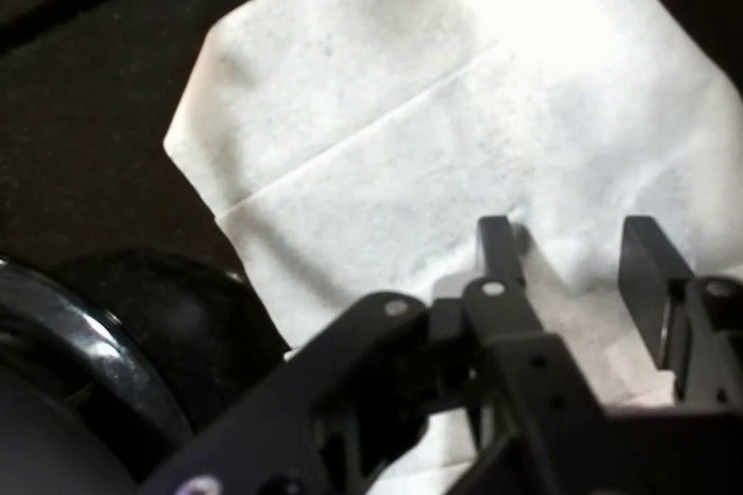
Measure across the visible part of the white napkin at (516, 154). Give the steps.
Actual size ≈ 13.5 cm
Edges: (274, 320), (688, 38)
Apparent size = √((688 − 274)² + (320 − 38)²) = 501 px
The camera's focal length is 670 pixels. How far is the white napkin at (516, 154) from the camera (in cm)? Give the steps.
Distance from the camera = focal length × actual size / apparent size = 670 × 13.5 / 501 = 18.1 cm
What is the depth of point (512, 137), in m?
0.176
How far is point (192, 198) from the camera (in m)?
0.192
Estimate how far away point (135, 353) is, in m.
0.195
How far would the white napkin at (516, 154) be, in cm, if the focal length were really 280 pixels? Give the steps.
Distance from the camera = focal length × actual size / apparent size = 280 × 13.5 / 501 = 7.5 cm
